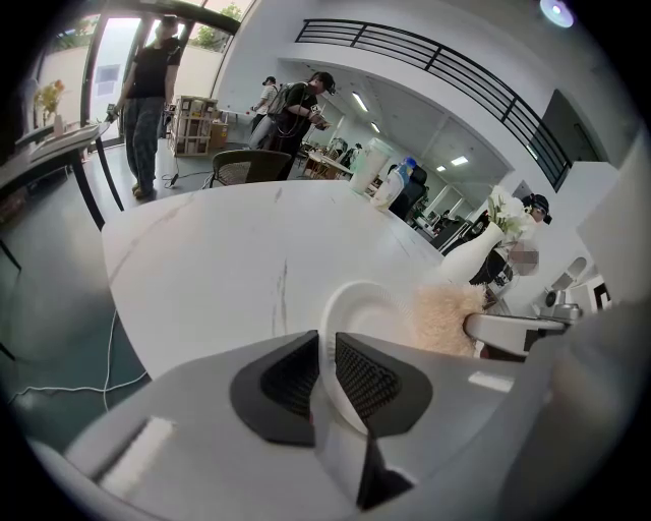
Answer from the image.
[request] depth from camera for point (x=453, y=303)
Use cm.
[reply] ~13.2 cm.
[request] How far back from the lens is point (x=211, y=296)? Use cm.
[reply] ~9.8 cm.
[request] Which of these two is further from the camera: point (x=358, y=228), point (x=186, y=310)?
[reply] Point (x=358, y=228).
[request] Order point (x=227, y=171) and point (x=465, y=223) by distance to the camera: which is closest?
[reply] Point (x=227, y=171).
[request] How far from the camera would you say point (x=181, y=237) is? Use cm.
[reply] ~11.4 cm.
